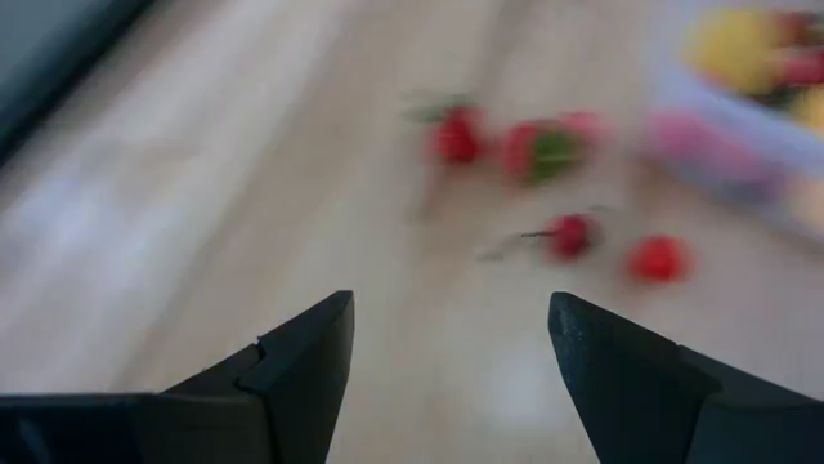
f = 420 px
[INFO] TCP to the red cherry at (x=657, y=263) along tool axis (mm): 87
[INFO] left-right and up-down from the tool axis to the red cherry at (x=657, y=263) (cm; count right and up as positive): +10.6, -2.6
